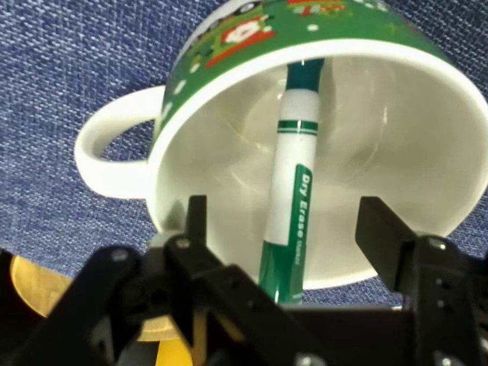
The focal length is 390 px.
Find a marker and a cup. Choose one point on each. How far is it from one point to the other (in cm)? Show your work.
Marker: pixel (283, 254), depth ~ 16.6 cm
Cup: pixel (407, 146), depth ~ 17.4 cm
Offset across the image ~ 7.3 cm
Depth offset = 17.4 - 16.6 = 0.8 cm
Total distance = sqrt(offset across the image**2 + depth offset**2) = sqrt(7.3**2 + 0.8**2) = 7.3 cm
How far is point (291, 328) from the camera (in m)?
0.078
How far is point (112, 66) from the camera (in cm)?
20.0
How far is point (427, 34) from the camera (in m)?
0.190
